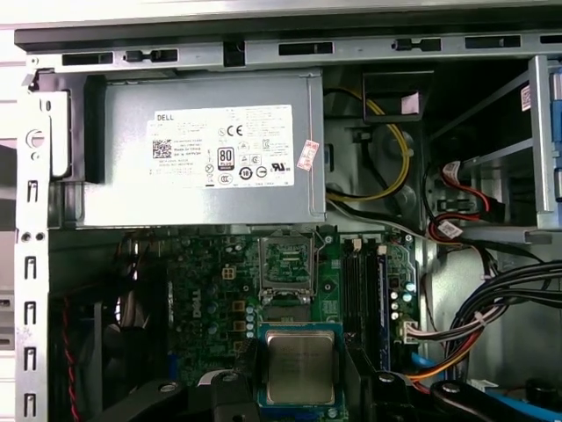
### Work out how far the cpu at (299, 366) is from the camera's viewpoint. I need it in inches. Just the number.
5.9

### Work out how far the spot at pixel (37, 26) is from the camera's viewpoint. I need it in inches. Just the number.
6.8

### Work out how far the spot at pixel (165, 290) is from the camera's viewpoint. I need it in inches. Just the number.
10.6

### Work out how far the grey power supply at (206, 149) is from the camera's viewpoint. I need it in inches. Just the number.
7.2

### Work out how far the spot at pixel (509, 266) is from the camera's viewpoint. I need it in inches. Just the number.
10.6

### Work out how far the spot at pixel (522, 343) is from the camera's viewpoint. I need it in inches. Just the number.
12.8

